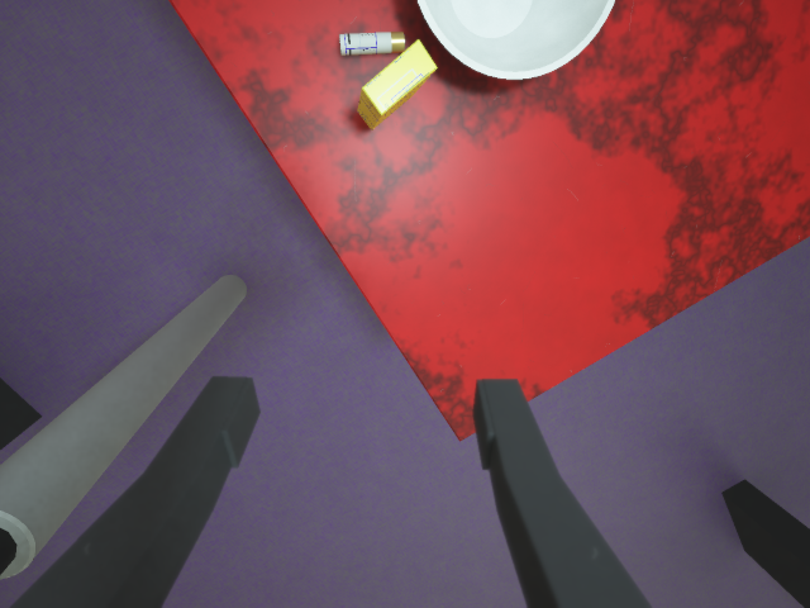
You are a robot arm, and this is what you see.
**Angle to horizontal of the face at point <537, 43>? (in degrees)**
55 degrees.

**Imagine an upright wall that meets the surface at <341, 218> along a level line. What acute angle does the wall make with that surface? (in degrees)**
90 degrees.

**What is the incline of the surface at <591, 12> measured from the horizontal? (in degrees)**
65 degrees.

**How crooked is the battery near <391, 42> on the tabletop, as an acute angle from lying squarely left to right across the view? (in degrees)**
4 degrees.

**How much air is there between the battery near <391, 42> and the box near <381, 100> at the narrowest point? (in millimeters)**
15 mm.

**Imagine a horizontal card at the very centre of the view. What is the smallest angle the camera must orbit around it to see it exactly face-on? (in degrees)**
19 degrees.

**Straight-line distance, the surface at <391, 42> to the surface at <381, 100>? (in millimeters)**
105 mm.

